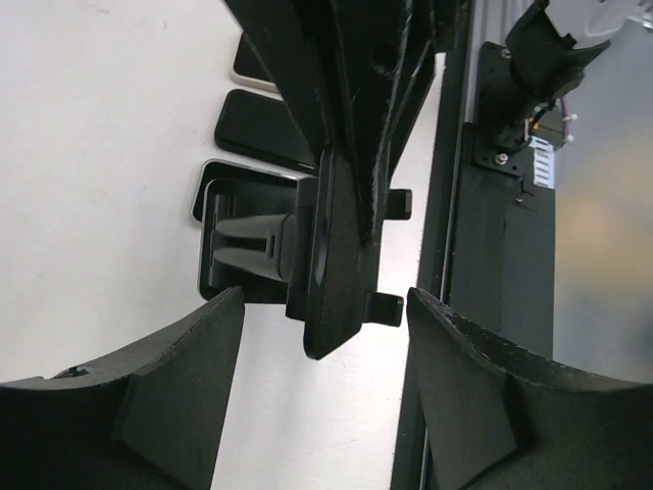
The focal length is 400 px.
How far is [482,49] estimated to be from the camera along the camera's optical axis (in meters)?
0.54

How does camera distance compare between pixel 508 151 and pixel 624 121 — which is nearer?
pixel 508 151

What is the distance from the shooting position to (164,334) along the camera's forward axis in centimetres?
9.8

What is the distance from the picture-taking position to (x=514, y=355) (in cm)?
8.4

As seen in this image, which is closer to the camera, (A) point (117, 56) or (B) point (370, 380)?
(B) point (370, 380)

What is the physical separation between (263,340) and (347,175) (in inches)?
11.17

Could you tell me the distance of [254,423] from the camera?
364 millimetres

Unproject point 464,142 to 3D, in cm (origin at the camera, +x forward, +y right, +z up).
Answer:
(49.3, 16.8, 13.5)

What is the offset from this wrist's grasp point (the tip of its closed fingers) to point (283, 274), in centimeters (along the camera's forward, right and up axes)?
(0.1, -1.5, 0.9)

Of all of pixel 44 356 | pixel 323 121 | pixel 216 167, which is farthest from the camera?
pixel 216 167

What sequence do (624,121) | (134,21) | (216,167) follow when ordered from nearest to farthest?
1. (216,167)
2. (134,21)
3. (624,121)

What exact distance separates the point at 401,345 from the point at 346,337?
283 mm

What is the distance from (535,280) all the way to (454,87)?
0.879 ft

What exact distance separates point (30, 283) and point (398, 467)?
0.38 meters

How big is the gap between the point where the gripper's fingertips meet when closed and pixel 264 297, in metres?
0.10

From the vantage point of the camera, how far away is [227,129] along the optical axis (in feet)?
1.41

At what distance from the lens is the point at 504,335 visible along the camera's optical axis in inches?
17.07

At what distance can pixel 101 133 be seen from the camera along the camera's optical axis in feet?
1.34

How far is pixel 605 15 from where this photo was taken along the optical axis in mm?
348

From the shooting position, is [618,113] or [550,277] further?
[618,113]

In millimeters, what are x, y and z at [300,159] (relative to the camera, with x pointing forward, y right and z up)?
(439, -31, 100)

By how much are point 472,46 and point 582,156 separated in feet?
0.70

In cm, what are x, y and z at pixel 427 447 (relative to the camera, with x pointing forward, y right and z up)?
(39.0, 9.6, -19.2)

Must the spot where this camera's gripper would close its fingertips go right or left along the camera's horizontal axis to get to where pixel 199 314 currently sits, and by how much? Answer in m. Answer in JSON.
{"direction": "left", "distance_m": 0.035}

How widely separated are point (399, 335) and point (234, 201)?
0.865 feet

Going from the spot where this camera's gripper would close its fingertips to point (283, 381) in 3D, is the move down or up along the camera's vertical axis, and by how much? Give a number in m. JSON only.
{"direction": "down", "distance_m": 0.106}

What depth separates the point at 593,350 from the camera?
1.500 ft
